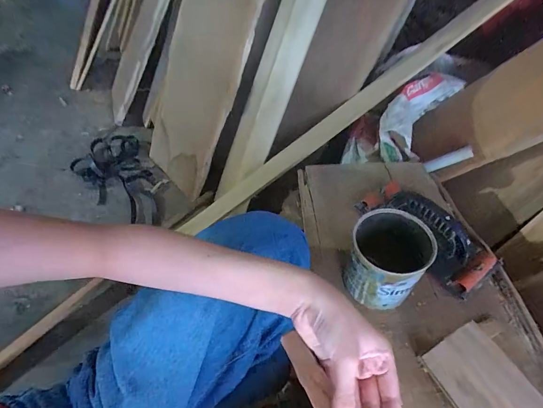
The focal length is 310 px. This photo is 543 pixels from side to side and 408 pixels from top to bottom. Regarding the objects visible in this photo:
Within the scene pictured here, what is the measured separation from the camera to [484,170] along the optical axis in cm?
68.3

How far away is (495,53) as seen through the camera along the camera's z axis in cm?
115.7

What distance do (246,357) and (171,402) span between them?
100mm

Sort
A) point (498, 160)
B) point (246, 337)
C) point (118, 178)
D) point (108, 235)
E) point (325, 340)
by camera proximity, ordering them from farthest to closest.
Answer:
point (118, 178) → point (498, 160) → point (246, 337) → point (108, 235) → point (325, 340)

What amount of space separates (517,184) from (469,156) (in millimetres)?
106

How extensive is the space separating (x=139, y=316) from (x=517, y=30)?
1.448 metres

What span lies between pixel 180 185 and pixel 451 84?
2.943 feet

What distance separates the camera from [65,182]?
1122 millimetres

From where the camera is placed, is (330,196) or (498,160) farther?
(498,160)

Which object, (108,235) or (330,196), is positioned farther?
(330,196)

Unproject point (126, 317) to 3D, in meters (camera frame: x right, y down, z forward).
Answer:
(-0.194, 0.152, 0.416)

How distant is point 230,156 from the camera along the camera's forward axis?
3.053 feet

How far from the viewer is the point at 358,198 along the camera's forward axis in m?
0.575

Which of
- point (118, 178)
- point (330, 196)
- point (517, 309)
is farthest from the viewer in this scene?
point (118, 178)

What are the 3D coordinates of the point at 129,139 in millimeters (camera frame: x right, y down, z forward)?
(-560, -253, 1229)

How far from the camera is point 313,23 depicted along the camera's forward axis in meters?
0.712

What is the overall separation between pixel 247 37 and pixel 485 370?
2.696 ft

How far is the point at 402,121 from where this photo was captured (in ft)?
2.047

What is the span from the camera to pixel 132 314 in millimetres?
417

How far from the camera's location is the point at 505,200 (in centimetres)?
66.3

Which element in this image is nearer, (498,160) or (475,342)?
(475,342)

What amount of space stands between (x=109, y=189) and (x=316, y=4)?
84.8 cm

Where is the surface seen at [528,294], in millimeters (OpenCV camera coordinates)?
(452, 160, 548)
